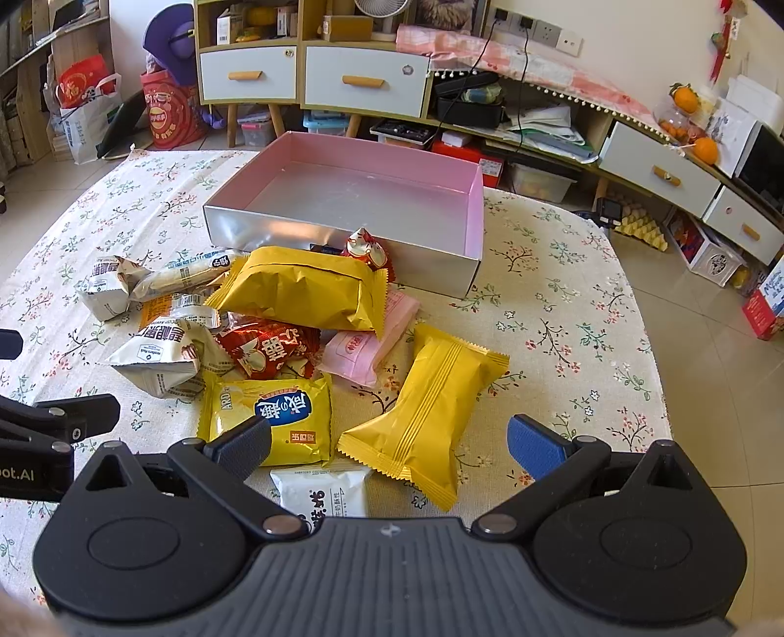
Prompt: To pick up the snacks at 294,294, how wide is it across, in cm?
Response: About 4.7 centimetres, judging by the image.

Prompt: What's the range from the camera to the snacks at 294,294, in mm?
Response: 217 millimetres from the camera.

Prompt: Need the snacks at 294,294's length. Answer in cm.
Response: 11.0 centimetres.

